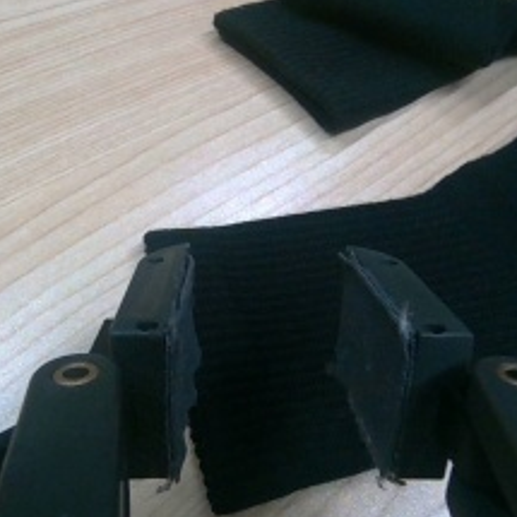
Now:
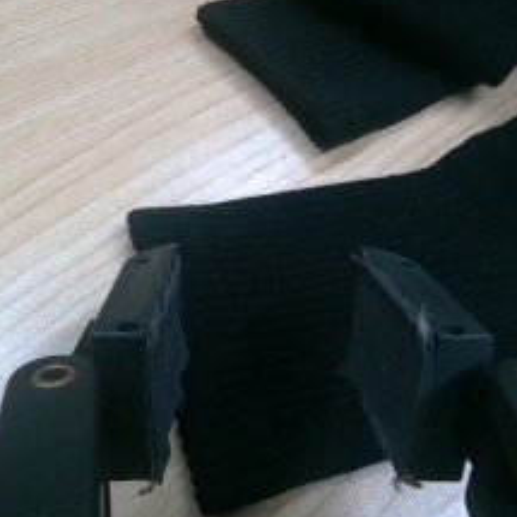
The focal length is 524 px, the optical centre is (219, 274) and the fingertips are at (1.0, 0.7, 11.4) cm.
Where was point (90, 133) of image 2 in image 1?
[108, 159]
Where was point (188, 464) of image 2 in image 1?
[200, 466]
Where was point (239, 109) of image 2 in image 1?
[249, 136]
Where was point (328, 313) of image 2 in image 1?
[330, 328]
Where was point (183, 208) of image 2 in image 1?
[196, 229]
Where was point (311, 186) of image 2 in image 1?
[314, 210]
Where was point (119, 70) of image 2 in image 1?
[135, 100]
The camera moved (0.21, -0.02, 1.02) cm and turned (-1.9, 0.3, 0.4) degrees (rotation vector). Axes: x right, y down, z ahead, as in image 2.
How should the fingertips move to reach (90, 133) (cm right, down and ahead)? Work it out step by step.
In image 1: (108, 159)
Lens distortion: small, but the parallax is too slight for a reliable depth
Estimated depth ≈ 16.0 cm
Right of the camera = (x − centre x) × depth ÷ focal length = (90 − 219) × 16.0 ÷ 524 = -3.9 cm
Down from the camera = (y − centre y) × depth ÷ focal length = (133 − 274) × 16.0 ÷ 524 = -4.3 cm
From the fingertips = (right, down, depth) − fingertips = (-3.9, -4.3, 16.0) − (1.0, 0.7, 11.4) = (-4.9, -5.0, 4.6) cm
If I closed now, would that point be between the fingertips? no
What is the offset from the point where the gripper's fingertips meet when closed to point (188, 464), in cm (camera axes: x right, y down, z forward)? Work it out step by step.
In image 1: (200, 466)
Lens distortion: small
Without the rotation = (200, 466) rotated by (1.9, -0.3, -0.4) degrees = (199, 447)
Parallax in y = 447 − 464 = -17 px
Pixels from centre = 447 − 274 = 173 px
Depth = (focal length × move down − pixels from centre × move ahead) ÷ parallax = (524 × (-0.02) − 173 × 1.02) ÷ (-17) = (-10.48 − 176.46) ÷ (-17) = -186.94 ÷ (-17) = 11.0 cm
Right of the camera = (x − centre x) × depth ÷ focal length = (188 − 219) × 11.0 ÷ 524 = -0.7 cm
Down from the camera = (y − centre y) × depth ÷ focal length = (464 − 274) × 11.0 ÷ 524 = 4.0 cm
From the fingertips = (right, down, depth) − fingertips = (-0.7, 4.0, 11.0) − (1.0, 0.7, 11.4) = (-1.7, 3.3, -0.4) cm
If I closed now, would that point be between the fingertips? no
